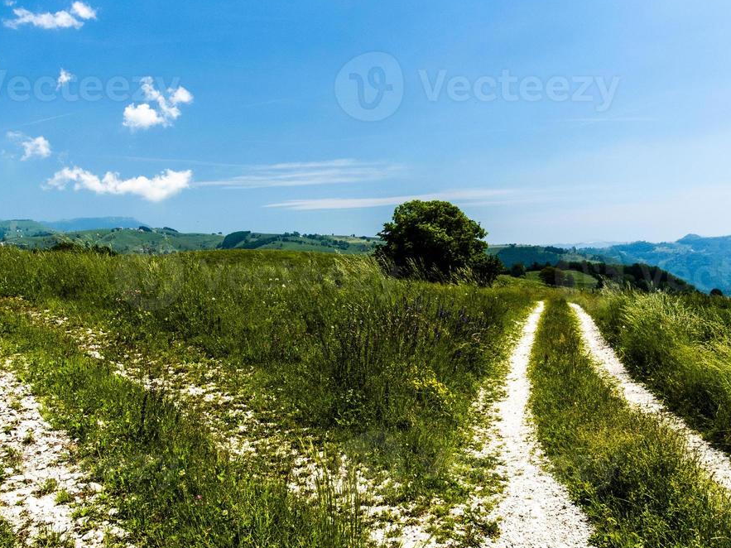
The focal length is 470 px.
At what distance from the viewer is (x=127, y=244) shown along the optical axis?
22.8 metres

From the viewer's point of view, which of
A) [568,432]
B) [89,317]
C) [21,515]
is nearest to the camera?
[21,515]

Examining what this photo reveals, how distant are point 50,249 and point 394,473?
56.2 feet

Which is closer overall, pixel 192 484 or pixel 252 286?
pixel 192 484

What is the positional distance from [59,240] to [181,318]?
845cm

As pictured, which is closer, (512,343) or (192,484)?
(192,484)

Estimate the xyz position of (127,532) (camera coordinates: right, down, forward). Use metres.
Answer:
(-2.45, 2.75, 5.15)

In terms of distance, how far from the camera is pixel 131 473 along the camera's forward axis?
20.0 ft

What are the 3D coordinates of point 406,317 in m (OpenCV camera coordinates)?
(1.15, 1.17, 11.94)

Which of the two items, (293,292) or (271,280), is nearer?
(293,292)

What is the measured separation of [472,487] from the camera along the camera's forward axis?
6.53 m

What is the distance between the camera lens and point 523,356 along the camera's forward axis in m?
15.3

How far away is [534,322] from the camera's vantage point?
80.4ft

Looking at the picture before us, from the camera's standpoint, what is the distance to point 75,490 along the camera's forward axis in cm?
586

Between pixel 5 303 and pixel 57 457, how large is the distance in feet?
26.5

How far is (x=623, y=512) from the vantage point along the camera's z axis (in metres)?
5.40

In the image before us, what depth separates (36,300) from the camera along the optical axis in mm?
13494

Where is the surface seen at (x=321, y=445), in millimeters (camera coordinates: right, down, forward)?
(-627, 2759, 7431)

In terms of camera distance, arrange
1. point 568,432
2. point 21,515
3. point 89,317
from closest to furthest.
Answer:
point 21,515 < point 568,432 < point 89,317

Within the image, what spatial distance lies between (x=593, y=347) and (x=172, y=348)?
1493cm

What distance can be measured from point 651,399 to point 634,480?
19.1 ft

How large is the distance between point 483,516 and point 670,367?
8.72m

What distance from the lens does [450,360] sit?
38.6 ft
